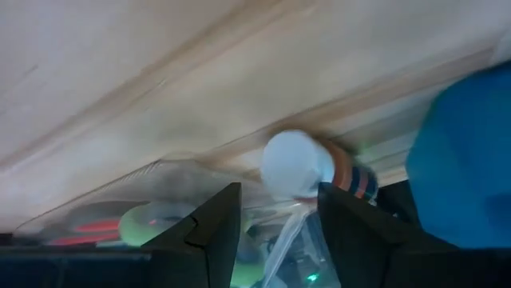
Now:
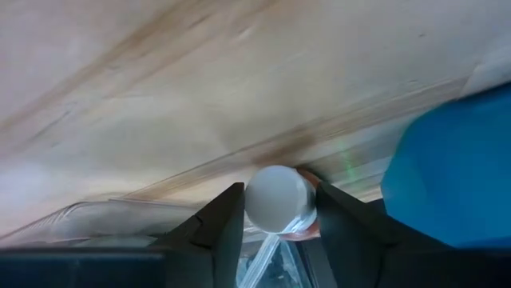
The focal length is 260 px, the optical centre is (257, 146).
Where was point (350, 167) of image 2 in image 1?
[375, 142]
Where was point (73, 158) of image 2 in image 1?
[151, 125]
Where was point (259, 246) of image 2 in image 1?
[281, 227]
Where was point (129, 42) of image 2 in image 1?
[224, 18]
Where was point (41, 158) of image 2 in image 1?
[129, 123]
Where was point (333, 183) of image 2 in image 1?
[358, 160]
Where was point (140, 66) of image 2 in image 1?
[226, 39]
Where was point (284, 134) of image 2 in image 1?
[324, 104]
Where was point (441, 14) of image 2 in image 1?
out of view
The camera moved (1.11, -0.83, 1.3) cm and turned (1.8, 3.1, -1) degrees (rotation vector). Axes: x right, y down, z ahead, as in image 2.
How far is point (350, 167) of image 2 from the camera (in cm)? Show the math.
In image 1: (375, 142)
Lens distortion: small
Corrected for the turn = (375, 142) rotated by (-1.8, -3.1, 1) degrees = (358, 152)
Shift in y = 152 − 167 = -15 px
Pixels from centre = 152 − 146 = 6 px
Depth = (focal length × move down − pixels from centre × move ahead) ÷ shift = (260 × (-0.83) − 6 × 1.3) ÷ (-15) = (-215.8 − 7.8) ÷ (-15) = -223.6 ÷ (-15) = 14.9 cm
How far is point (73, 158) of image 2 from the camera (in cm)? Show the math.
In image 1: (151, 125)
Lens distortion: small
Corrected for the turn = (151, 125) rotated by (-1.8, -3.1, 1) degrees = (135, 131)
Shift in x = 135 − 73 = 62 px
Pixels from centre = 135 − 257 = -122 px
Depth = (focal length × move right − pixels from centre × move ahead) ÷ shift = (260 × 1.11 − (-122) × 1.3) ÷ 62 = (288.6 − (-158.6)) ÷ 62 = 447.2 ÷ 62 = 7.2 cm
